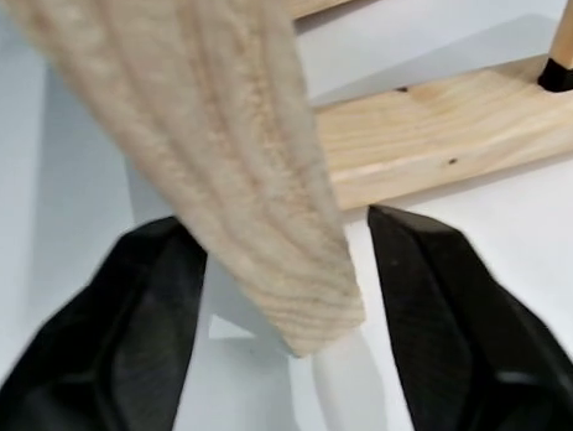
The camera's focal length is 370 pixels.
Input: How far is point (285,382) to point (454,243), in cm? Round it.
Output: Approximately 7 cm.
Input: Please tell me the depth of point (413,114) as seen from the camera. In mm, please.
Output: Approximately 138 mm.
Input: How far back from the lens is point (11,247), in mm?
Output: Approximately 167 mm.
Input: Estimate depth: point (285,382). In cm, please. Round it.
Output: Approximately 11 cm.
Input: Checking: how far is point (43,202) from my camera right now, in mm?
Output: Approximately 182 mm.
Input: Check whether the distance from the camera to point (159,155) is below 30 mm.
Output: No.
